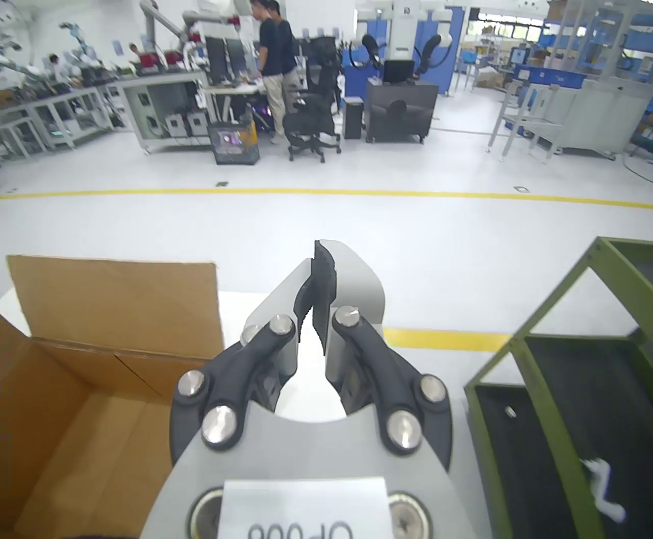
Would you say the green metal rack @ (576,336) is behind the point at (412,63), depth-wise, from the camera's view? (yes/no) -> no
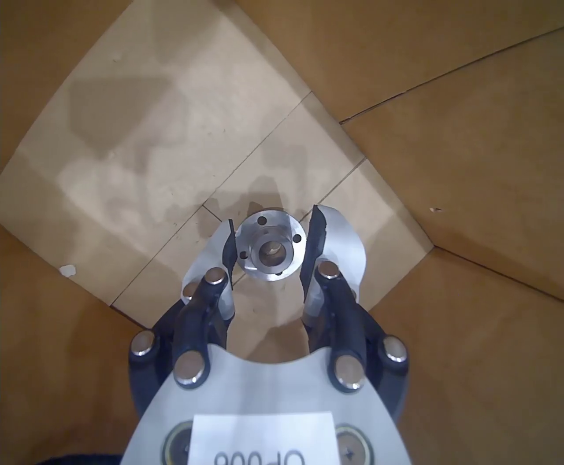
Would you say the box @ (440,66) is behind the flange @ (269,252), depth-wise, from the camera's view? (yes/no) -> no
